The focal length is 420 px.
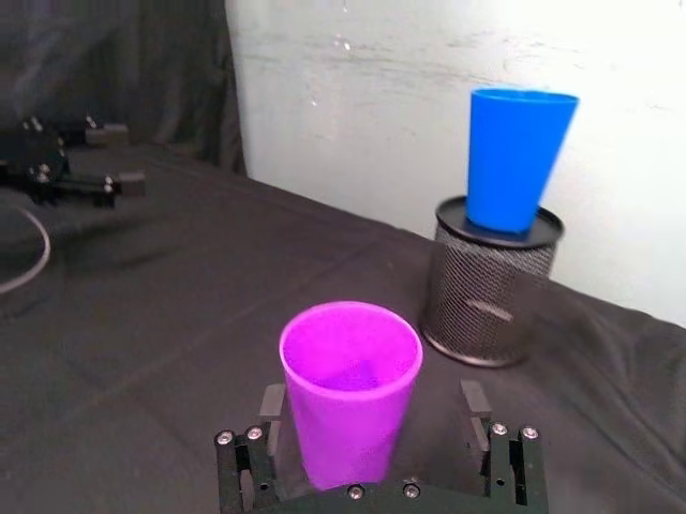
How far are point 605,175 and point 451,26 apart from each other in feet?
1.07

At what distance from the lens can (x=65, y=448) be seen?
0.760 ft

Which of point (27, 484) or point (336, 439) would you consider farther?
point (27, 484)

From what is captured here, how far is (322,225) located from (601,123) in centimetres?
42.2

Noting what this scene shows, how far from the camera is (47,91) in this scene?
0.69 metres

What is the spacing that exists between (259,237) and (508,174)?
0.959 feet

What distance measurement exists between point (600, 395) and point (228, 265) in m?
0.33

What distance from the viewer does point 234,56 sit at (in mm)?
994

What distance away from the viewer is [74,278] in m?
0.38

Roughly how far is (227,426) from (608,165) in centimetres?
61.4

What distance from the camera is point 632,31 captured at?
1.737 feet

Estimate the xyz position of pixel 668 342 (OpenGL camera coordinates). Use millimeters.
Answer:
(258, -67, -330)

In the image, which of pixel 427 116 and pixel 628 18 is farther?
pixel 427 116

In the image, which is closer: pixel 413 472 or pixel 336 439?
pixel 336 439

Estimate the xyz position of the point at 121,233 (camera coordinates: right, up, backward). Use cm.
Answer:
(-24.6, 2.6, -46.7)

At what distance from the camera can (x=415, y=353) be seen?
18.6 centimetres

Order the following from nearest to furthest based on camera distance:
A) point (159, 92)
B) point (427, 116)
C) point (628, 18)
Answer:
point (628, 18), point (427, 116), point (159, 92)

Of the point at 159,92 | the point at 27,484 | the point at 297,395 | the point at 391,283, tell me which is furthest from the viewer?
the point at 159,92

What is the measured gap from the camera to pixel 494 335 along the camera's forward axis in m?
0.29

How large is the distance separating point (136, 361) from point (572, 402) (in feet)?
0.97

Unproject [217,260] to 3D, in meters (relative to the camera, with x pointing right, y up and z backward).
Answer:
(-0.125, -0.003, -0.422)

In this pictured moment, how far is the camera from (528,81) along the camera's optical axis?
2.044 feet

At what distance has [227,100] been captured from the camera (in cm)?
94.3
